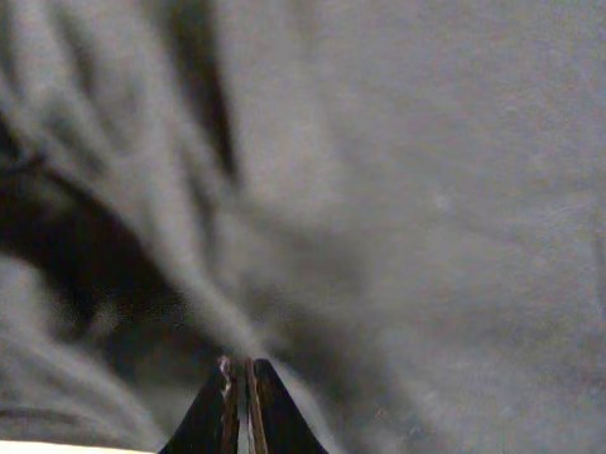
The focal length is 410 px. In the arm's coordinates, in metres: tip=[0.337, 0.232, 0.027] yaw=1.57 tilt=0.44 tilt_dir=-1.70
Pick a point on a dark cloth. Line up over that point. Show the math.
Dark cloth: at (322, 184)
Going straight down, the gripper lands at: (304, 295)
Offset right in the image ~ 0.001 m
Offset up in the image ~ 0.034 m
Image right, in the arm's axes = (cos(yaw), sin(yaw)) = (cos(1.57), sin(1.57)) = (0.001, 1.000)
Image up, in the arm's axes = (-sin(yaw), cos(yaw)) = (-1.000, 0.001)
Move = offset right * image right + offset up * image up = 0.001 * (0.001, 1.000) + 0.034 * (-1.000, 0.001) = (-0.034, 0.001) m
New position = tip + move = (0.337, 0.232) + (-0.034, 0.001) = (0.303, 0.233) m
Length of the move = sqrt((-0.034)**2 + 0.001**2) = 0.034 m
Lined up before the move (within 0.02 m)? 0.034 >= 0.02, so no
